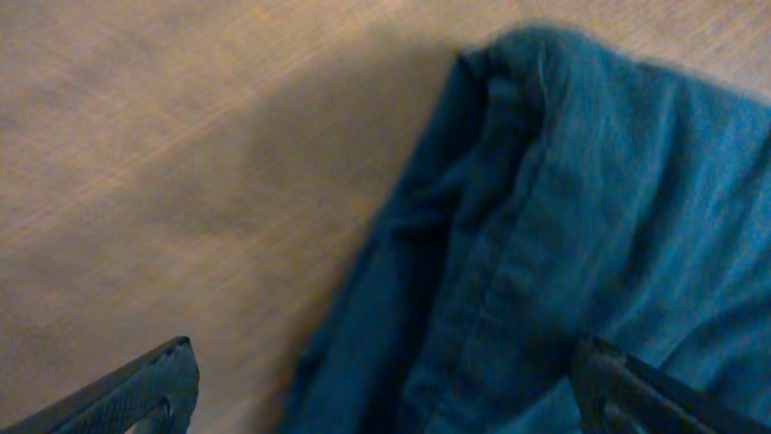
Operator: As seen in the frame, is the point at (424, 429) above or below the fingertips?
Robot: below
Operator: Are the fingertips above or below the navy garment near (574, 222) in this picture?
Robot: below
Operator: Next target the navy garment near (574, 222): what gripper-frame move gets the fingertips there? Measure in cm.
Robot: right 5.0, then up 2.6, then forward 2.1
